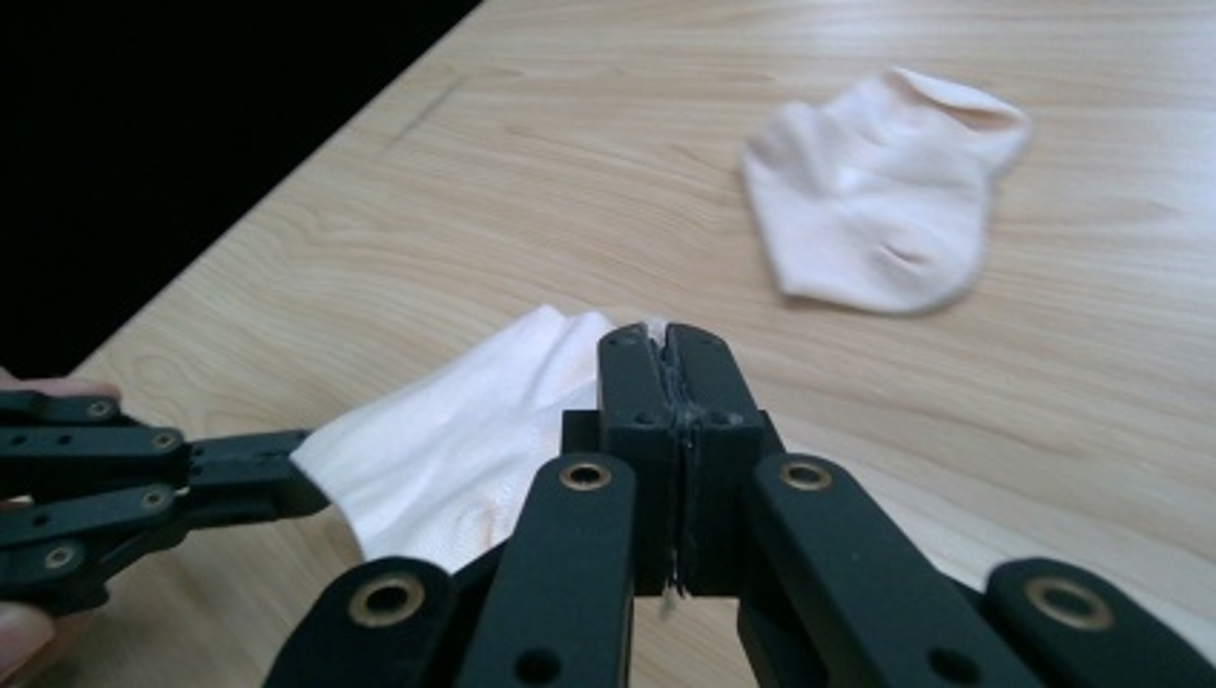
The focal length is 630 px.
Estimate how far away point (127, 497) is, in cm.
16.6
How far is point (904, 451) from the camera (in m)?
0.18
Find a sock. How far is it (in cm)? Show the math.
Position in the image: (873, 167)
Endpoints: (743, 153), (986, 220)
Size in the image = sqrt((986 - 743)**2 + (220 - 153)**2) = 252 px
Actual size ~ 9.5 cm
Distance = focal length * actual size / size in the image = 630 * 9.5 / 252 = 23.8 cm
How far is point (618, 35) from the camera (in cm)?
39.7
